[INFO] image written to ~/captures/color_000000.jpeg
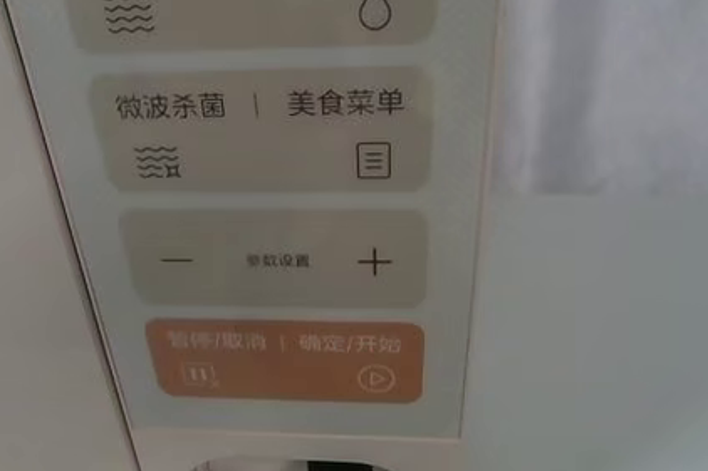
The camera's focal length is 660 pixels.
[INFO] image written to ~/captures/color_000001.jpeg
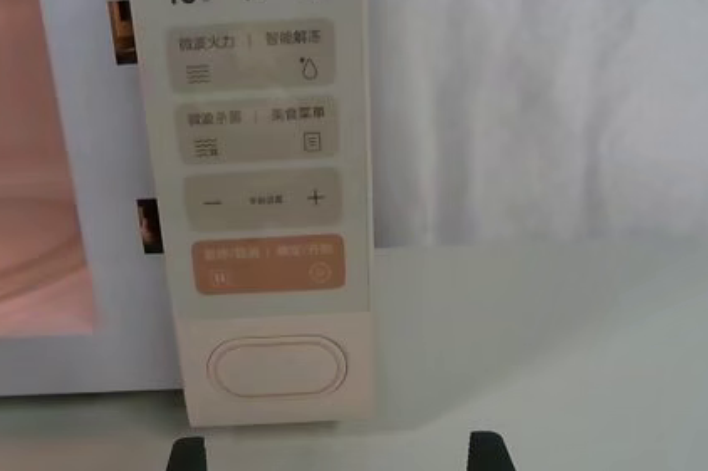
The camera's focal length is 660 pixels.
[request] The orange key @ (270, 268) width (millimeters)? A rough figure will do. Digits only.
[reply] 22
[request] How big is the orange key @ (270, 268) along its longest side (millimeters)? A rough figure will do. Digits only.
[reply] 58
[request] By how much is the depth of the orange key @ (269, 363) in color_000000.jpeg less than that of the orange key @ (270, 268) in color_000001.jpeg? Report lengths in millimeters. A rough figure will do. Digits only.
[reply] 114
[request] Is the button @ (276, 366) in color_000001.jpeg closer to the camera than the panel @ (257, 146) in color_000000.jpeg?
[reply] No.
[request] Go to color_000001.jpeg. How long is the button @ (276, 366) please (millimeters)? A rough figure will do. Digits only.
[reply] 56
